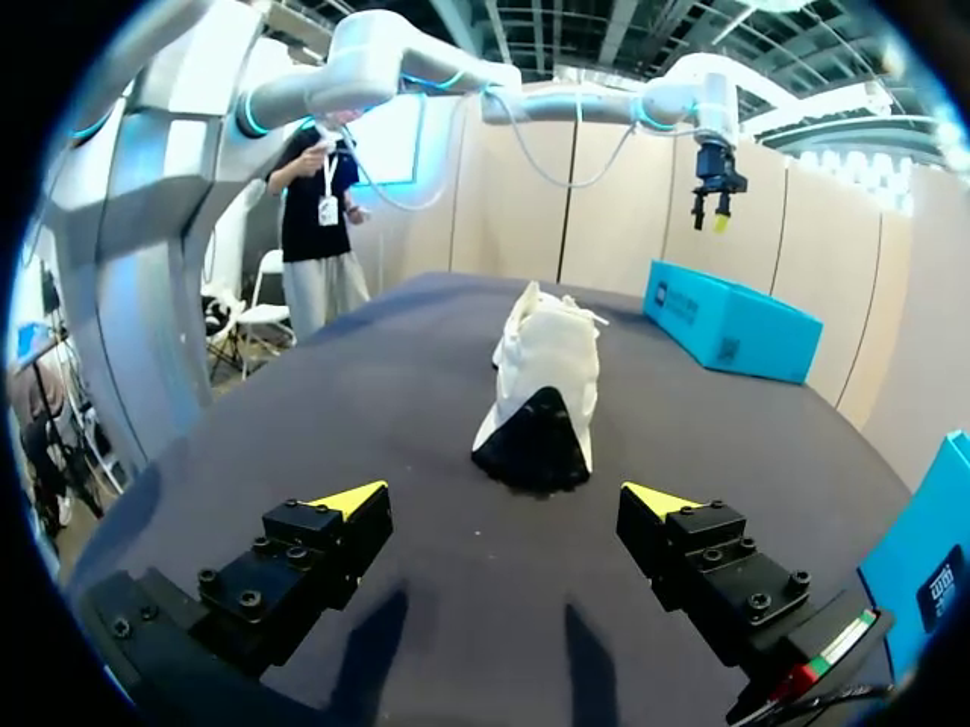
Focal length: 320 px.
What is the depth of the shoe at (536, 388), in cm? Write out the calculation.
Real size ≈ 6.9 cm
Edges: (497, 378), (594, 404)
Size in the image = √((594 − 497)² + (404 − 378)²) = 100 px
Depth = focal length × real size / size in the image = 320 × 6.9 / 100 = 22.1 cm
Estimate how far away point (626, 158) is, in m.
1.422
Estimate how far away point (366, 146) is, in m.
1.521
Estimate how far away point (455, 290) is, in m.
0.765
